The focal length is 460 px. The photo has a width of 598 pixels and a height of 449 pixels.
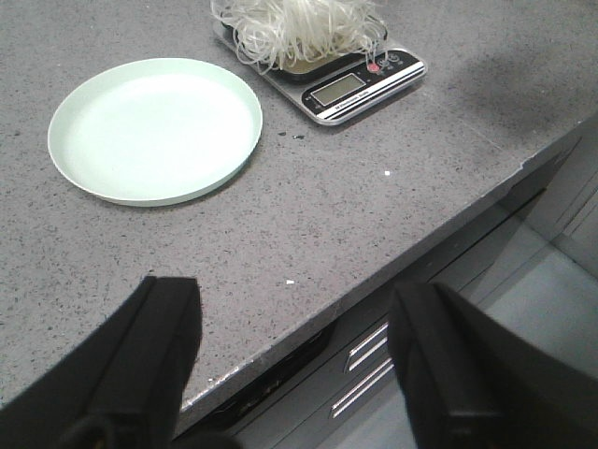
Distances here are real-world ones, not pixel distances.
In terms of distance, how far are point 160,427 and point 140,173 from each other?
0.334m

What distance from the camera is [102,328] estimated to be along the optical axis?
88 millimetres

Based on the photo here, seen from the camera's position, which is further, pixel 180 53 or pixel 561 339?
pixel 561 339

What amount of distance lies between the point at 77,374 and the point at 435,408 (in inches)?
2.39

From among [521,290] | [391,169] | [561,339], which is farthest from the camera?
[521,290]

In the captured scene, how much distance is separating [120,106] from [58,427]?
41.9cm

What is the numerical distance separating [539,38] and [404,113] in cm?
22.7

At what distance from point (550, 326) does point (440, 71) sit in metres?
1.022

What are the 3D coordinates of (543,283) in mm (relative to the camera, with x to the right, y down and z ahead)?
(697, 229, 1323)

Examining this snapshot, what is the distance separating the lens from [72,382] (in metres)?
0.075

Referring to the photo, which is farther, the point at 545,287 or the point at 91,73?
the point at 545,287

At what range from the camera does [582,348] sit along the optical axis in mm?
1207

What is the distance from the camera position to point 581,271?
1353 millimetres

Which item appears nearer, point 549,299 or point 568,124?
point 568,124

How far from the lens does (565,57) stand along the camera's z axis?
1.713ft

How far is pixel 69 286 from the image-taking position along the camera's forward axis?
32.7cm

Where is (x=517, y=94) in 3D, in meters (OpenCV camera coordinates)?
(0.225, -0.114, 0.479)

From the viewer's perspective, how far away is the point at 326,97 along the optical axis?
17.04 inches

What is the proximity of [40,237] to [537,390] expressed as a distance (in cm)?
36.6

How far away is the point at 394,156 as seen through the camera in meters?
0.417

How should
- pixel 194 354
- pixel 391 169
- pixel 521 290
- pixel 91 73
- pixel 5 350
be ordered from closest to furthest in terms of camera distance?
pixel 194 354, pixel 5 350, pixel 391 169, pixel 91 73, pixel 521 290

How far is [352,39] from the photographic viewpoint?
45.4 cm

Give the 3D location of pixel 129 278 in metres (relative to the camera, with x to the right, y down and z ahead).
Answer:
(-0.123, 0.054, 0.332)
